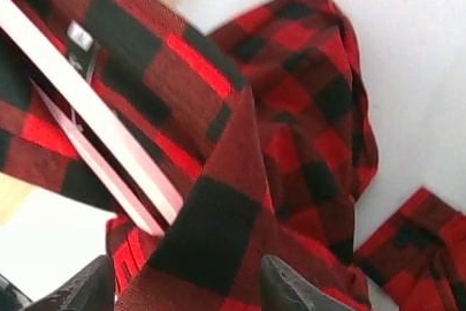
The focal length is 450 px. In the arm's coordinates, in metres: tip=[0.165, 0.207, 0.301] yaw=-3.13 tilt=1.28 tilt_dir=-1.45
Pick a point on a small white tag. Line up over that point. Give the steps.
Small white tag: pixel (76, 32)
Spot straight below the gripper: (207, 277)
Gap right in the image ≈ -0.053 m
Gap up in the image ≈ 0.112 m
Image right, in the arm's axes = (cos(yaw), sin(yaw)) = (cos(-3.13), sin(-3.13)) = (-1.000, -0.012)
Image up, in the arm's axes = (-sin(yaw), cos(yaw)) = (0.012, -1.000)
Move = gap right × image right + gap up × image up = -0.053 × (-1.000, -0.012) + 0.112 × (0.012, -1.000) = (0.054, -0.111) m
Target = tip + move = (0.165, 0.207) + (0.054, -0.111) = (0.219, 0.096) m
Length of the move = √(0.054² + (-0.111)²) = 0.123 m
Already lined up (within 0.02 m)? 0.123 ≥ 0.02, so no
